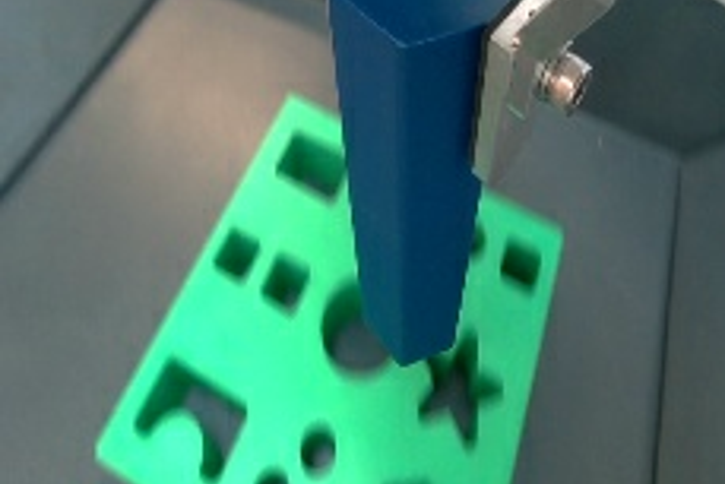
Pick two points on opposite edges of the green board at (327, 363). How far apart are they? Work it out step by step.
True size ≈ 23.0 cm
Edge pixels: (182, 291), (513, 456)
Size in pixels = √((513 - 182)² + (456 - 291)²) = 370 px
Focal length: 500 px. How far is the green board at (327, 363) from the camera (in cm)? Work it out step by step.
Depth = focal length · true size / size in pixels = 500 · 23.0 / 370 = 31.1 cm
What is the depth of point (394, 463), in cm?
29.5
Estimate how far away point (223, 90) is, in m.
0.475
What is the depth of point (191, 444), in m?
0.295
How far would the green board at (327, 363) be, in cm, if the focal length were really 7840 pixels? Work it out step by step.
Depth = focal length · true size / size in pixels = 7840 · 23.0 / 370 = 487.4 cm
